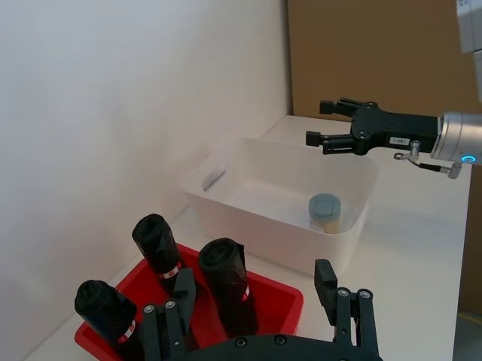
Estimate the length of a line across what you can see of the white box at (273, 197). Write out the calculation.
Actual span ~ 21.8 cm
Edge pixels: (258, 256), (288, 144)
Apparent span = sqrt((288 - 258)**2 + (256 - 144)**2) = 116 px
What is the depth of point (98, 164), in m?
0.454
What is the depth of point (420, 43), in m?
0.698
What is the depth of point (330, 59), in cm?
83.1
